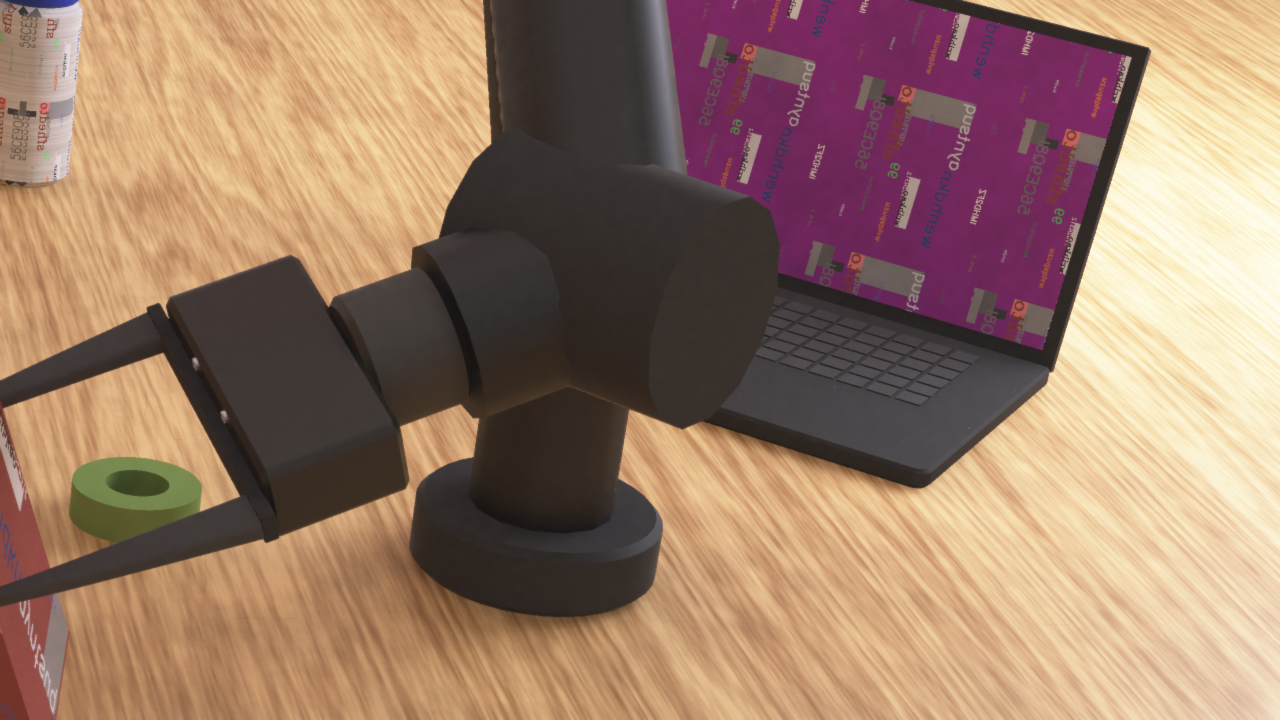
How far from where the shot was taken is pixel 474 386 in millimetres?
1185

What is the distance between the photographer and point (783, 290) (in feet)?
6.443

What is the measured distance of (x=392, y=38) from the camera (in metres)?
2.442

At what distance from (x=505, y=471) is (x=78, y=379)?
0.335 m

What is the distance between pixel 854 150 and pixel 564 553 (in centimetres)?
56.5

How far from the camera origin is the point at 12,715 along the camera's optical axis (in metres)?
1.155

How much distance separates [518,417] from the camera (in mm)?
1475

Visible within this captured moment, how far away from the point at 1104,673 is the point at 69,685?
1.702ft

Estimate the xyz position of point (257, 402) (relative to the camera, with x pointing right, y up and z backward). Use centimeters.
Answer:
(-14.5, -1.6, -114.8)

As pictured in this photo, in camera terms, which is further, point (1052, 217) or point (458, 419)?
point (1052, 217)

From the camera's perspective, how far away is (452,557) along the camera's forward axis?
58.41 inches

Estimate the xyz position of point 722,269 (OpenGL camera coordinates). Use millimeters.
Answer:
(32, 36, -1185)

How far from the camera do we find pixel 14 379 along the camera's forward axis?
1.190 meters

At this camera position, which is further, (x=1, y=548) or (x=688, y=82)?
(x=688, y=82)

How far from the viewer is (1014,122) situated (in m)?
1.922

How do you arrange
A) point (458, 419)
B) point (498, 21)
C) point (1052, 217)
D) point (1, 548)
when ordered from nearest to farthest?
point (1, 548), point (498, 21), point (458, 419), point (1052, 217)

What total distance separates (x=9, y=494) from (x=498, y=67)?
0.890 ft
